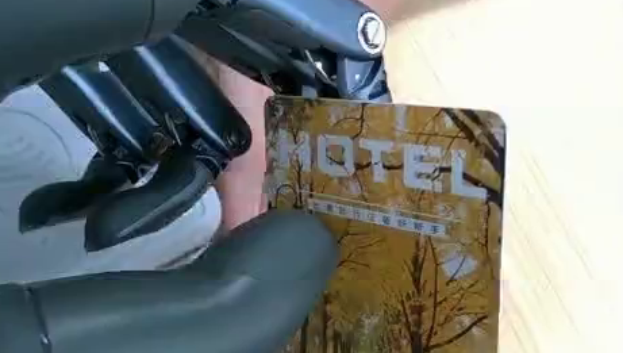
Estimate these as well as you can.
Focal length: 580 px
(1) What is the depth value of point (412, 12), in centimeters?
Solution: Maybe 33.7cm.
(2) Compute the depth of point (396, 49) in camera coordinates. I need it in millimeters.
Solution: Roughly 319mm.
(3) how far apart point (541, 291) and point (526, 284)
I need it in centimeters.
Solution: About 1.0cm, straight-line.
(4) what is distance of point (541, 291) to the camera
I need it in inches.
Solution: It's roughly 11.7in from the lens.
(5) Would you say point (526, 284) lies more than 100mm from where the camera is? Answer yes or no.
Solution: yes
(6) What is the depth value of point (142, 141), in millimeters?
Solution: 159mm.
